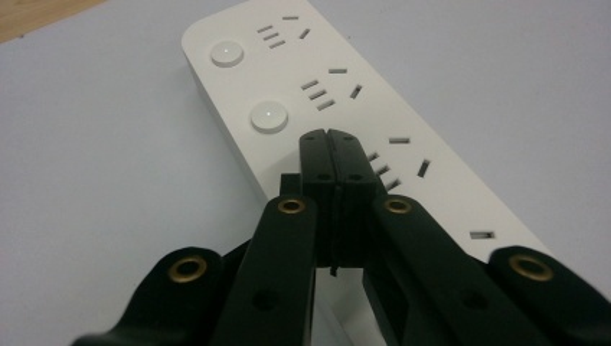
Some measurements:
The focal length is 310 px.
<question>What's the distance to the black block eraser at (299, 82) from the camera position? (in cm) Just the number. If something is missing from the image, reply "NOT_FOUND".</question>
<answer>NOT_FOUND</answer>
